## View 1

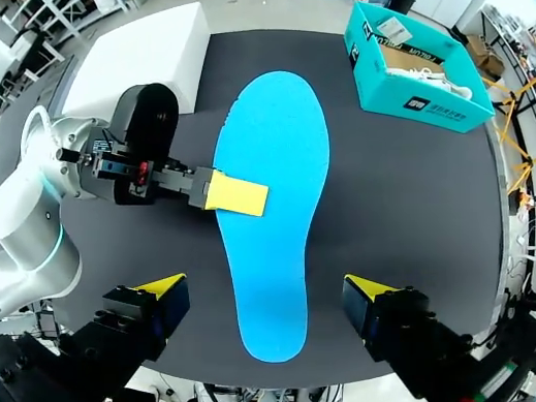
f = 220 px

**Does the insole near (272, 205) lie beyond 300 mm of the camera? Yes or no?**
No.

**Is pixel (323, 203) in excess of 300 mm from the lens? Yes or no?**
Yes.

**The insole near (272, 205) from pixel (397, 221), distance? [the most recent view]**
Approximately 403 mm.

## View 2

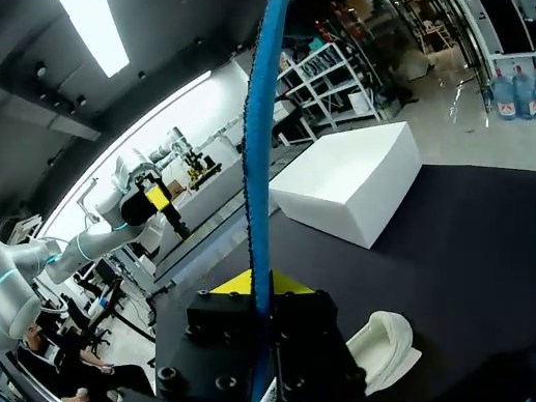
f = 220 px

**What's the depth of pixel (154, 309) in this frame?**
Approximately 1583 mm.

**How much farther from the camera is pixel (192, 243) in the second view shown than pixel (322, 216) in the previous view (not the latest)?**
768 mm.

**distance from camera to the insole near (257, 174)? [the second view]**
Approximately 68 mm.

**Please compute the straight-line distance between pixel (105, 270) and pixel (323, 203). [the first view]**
Approximately 569 mm.

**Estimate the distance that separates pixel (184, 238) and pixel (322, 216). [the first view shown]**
Approximately 295 mm.

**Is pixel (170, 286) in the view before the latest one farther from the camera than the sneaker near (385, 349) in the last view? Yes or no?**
No.

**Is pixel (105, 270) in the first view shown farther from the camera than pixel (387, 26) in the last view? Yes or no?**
No.

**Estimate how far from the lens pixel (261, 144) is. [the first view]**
Approximately 161 mm.

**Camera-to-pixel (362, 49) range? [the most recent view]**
Approximately 2503 mm.

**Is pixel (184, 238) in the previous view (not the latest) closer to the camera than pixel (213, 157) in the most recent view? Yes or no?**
Yes.

